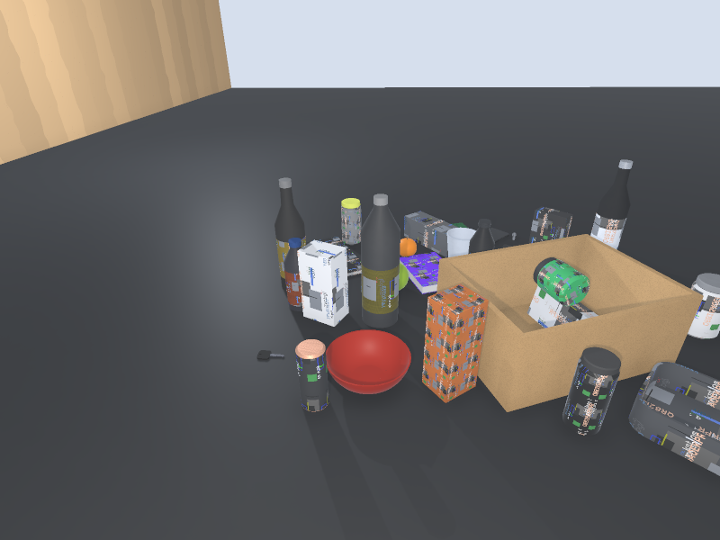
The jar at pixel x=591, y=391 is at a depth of 707 mm.
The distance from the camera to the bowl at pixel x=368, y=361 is 926 mm.
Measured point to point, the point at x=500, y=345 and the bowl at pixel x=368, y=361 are 279 mm apart.
